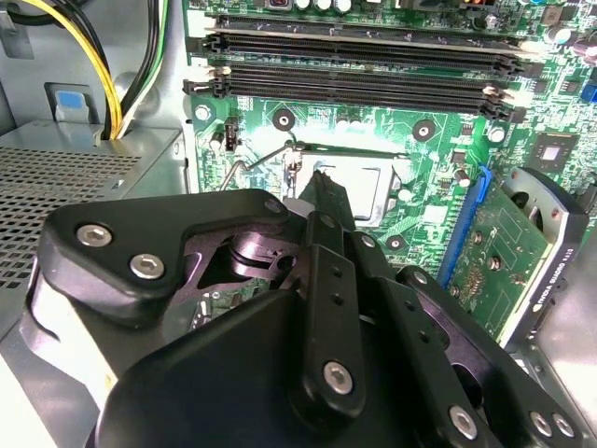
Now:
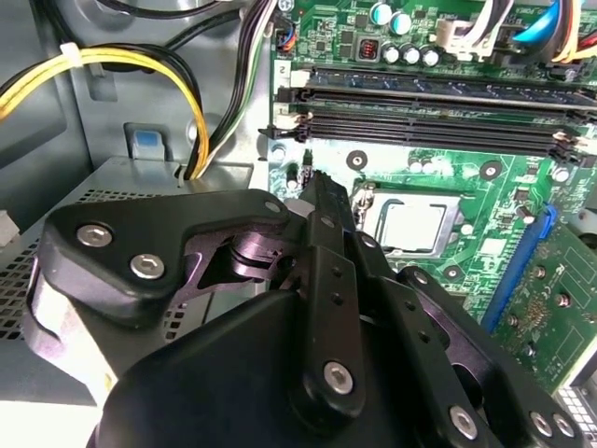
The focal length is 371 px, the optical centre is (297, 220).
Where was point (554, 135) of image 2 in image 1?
[484, 90]
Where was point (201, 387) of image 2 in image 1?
on the gripper
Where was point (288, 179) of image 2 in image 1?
[211, 140]
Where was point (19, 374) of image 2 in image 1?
out of view
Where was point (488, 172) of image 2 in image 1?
[421, 132]
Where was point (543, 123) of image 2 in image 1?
[473, 78]
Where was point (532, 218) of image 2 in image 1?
[467, 181]
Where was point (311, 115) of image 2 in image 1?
[228, 69]
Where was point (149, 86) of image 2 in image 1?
[65, 42]
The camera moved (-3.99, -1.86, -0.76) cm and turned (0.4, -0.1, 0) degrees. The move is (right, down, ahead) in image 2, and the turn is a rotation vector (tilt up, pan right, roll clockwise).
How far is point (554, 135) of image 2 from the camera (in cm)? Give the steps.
Match in image 1: (484, 90)
Lens distortion: small
Corrected for the turn = (484, 90) rotated by (-0.4, 0.1, 0) degrees = (484, 93)
Parallax in x = 484 - 554 = -70 px
Pixels from centre = 484 - 297 = 187 px
Depth = (focal length * move right - pixels from centre * move ahead) / parallax = (371 * (-3.99) - 187 * (-0.76)) / (-70) = (-1480.29 - (-142.12)) / (-70) = -1338.17 / (-70) = 19.1 cm
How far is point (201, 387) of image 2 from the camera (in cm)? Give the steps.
Match in image 1: it moves with the camera, so can't triangulate
Depth by eye ≈ 6.0 cm
